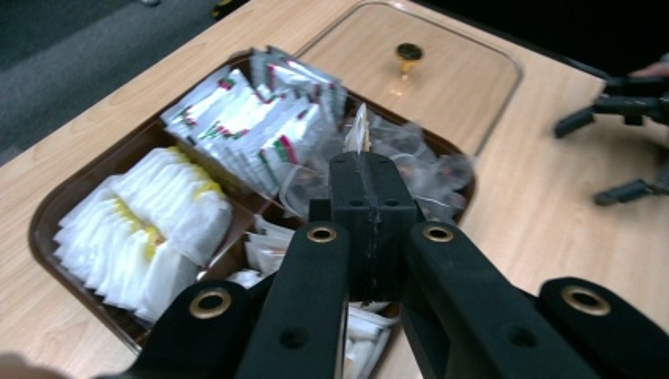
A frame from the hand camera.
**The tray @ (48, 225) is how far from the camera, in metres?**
Approx. 0.242 m.

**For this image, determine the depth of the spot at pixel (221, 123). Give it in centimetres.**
Approx. 29.4 cm.

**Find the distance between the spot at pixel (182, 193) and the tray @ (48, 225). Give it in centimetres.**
Approx. 9.1 cm.

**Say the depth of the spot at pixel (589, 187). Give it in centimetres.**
Approx. 34.7 cm.

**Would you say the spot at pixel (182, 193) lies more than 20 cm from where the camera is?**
Yes.

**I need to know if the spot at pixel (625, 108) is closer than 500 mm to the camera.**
Yes.

